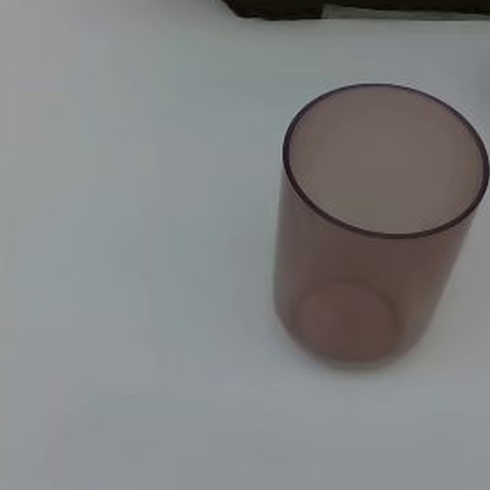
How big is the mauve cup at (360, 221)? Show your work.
Real span ≈ 10.4 cm
Edges: (307, 347), (416, 92)
Span in the image = √((416 − 307)² + (347 − 92)²) = 277 px
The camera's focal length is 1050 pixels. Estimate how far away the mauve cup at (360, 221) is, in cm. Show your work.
Distance = focal length × real span / span in the image = 1050 × 10.4 / 277 = 39.4 cm
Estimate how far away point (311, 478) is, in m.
0.379
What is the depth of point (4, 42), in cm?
51.6
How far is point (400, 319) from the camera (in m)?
0.374
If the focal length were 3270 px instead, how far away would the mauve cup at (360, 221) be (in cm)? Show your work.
Distance = focal length × real span / span in the image = 3270 × 10.4 / 277 = 122.8 cm
